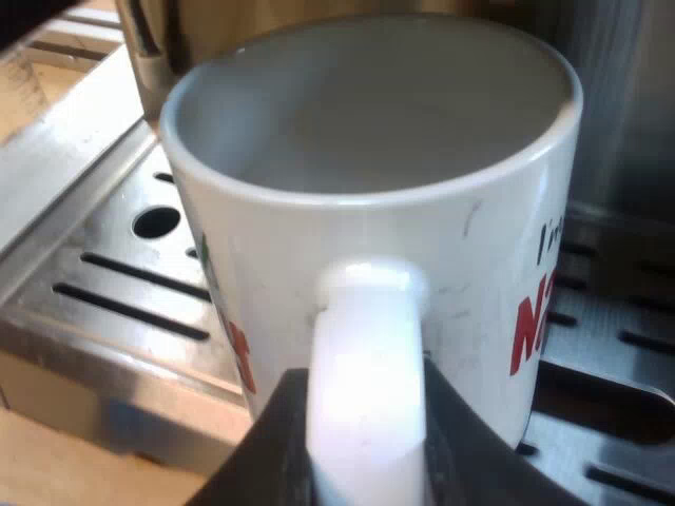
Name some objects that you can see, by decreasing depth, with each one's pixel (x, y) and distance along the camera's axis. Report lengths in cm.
- silver coffee machine: [112, 337], 21.9 cm
- metal drip tray: [112, 337], 21.9 cm

